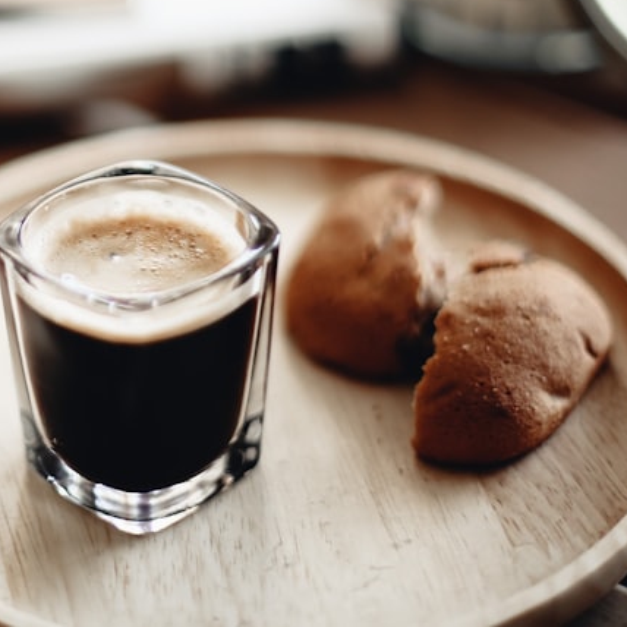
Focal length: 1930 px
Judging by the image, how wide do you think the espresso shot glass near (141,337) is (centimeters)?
4.7

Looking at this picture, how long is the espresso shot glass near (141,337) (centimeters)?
6.7

